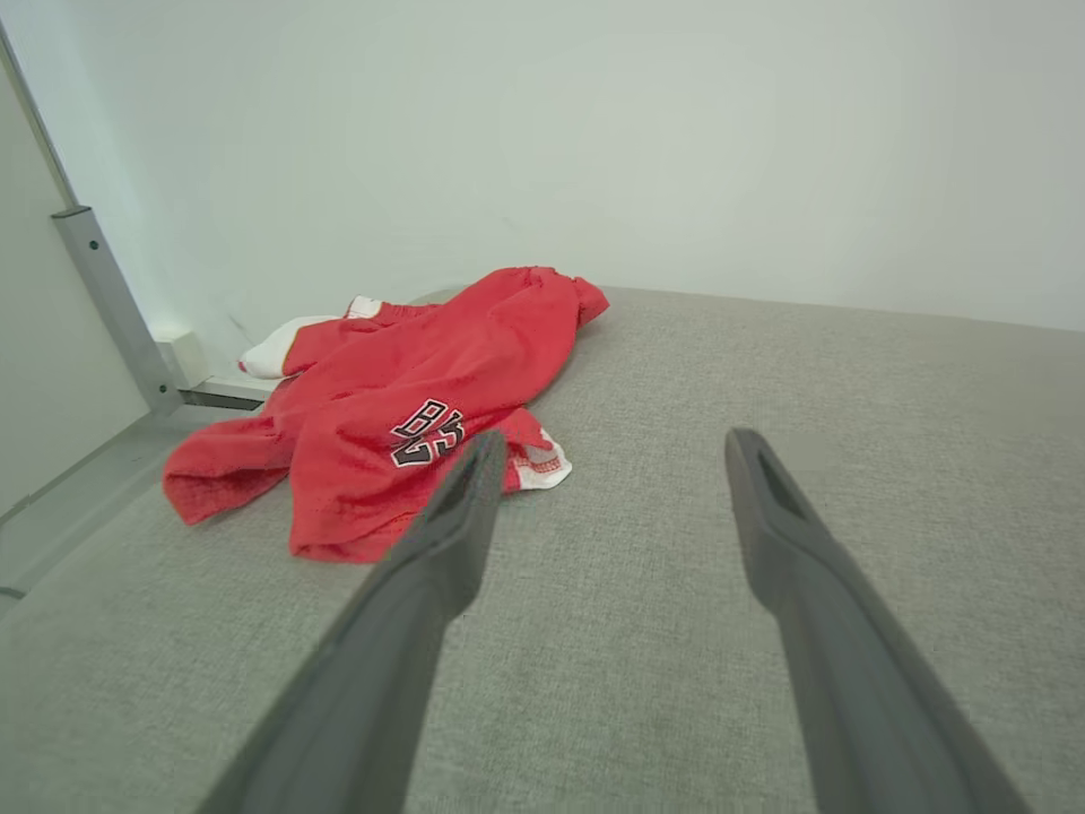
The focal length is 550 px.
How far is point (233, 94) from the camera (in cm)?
64.6
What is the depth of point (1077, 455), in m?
0.272
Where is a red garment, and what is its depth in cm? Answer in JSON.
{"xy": [389, 408], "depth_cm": 26.1}
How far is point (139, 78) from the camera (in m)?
0.659
